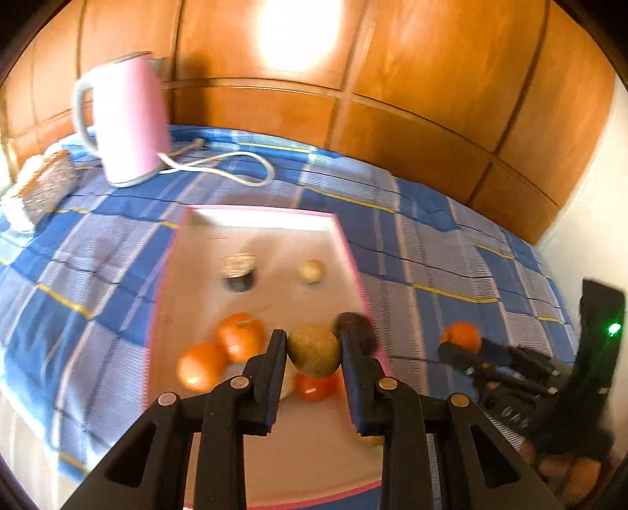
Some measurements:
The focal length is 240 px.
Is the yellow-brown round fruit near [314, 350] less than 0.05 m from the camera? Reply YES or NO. NO
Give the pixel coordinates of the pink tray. [188, 251]
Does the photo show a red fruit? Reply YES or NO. YES
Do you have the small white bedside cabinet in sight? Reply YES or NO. NO
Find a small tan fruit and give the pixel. [311, 271]
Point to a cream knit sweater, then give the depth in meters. not in view
